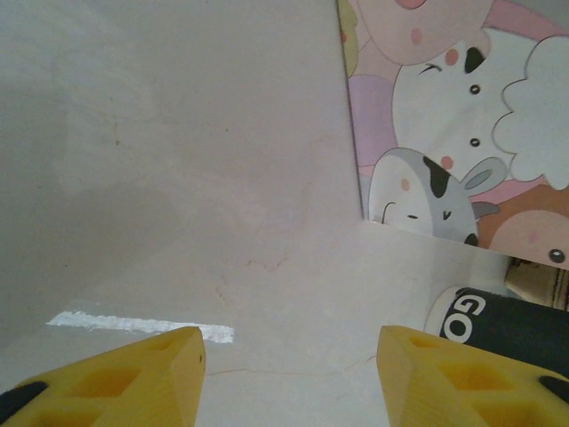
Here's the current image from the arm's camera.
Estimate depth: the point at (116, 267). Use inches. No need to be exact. 4 inches
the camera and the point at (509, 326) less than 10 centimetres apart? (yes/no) No
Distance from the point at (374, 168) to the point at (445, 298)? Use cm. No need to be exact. 14 centimetres
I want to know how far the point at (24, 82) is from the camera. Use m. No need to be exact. 0.09 metres
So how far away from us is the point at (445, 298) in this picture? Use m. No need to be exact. 0.25 metres
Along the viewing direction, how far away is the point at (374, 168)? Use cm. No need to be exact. 17 centimetres
